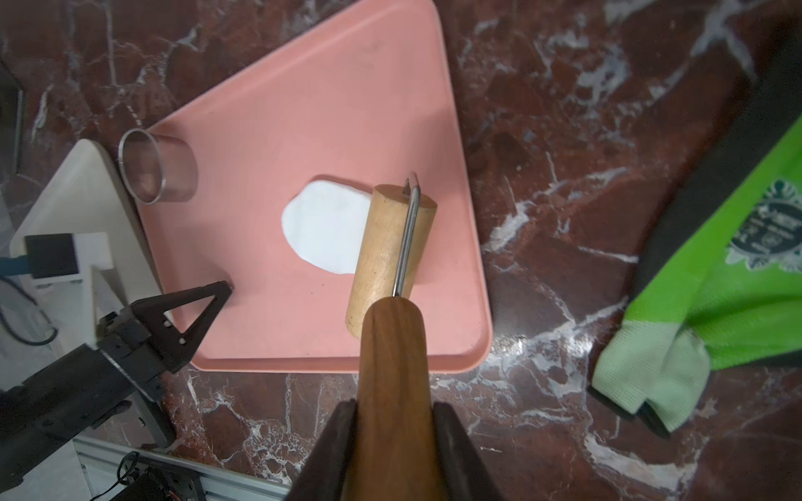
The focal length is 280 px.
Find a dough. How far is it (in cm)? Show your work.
Location: (324, 218)
Edge pixels: (313, 264), (332, 182)
Size in the image = √((332 − 313)² + (264 − 182)²) = 84 px
Actual size ≈ 7.5 cm
Distance = focal length × actual size ÷ size in the image = 280 × 7.5 ÷ 84 = 25.0 cm
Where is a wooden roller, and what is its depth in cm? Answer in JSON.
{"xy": [374, 277], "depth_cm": 16.7}
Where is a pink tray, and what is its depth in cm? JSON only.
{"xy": [341, 108], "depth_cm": 23.4}
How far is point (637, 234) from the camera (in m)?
0.18
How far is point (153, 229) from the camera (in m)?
0.35
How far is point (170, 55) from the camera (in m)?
0.30
